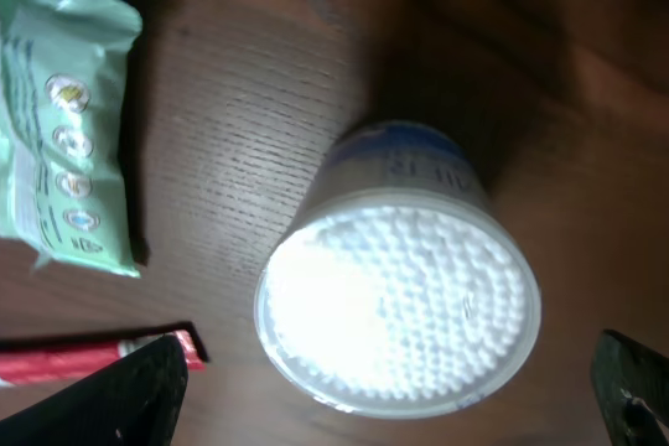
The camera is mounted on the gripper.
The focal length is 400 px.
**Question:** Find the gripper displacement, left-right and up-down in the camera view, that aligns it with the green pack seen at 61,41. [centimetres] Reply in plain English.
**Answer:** Lining the jaws up with the green pack seen at 61,41 requires a translation of 10.3 centimeters left and 7.0 centimeters up.

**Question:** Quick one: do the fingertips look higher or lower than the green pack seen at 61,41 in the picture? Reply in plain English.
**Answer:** In the picture, the fingertips appear lower than the green pack seen at 61,41.

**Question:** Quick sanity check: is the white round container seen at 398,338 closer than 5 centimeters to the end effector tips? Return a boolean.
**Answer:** true

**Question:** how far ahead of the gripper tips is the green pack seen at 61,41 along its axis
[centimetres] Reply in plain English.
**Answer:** To be level with the green pack seen at 61,41, the gripper must still advance 6.8 centimeters.

